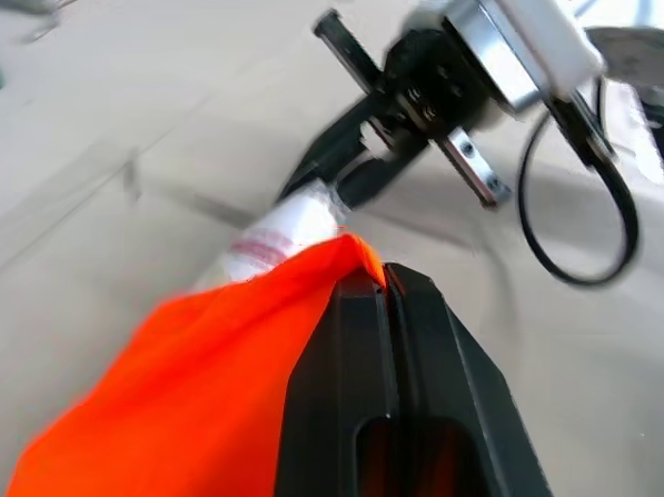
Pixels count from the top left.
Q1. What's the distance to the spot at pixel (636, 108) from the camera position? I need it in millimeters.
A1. 434 millimeters

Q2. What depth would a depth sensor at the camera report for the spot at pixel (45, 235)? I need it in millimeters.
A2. 236 millimeters

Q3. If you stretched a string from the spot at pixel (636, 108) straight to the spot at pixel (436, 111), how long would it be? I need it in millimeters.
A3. 383 millimeters

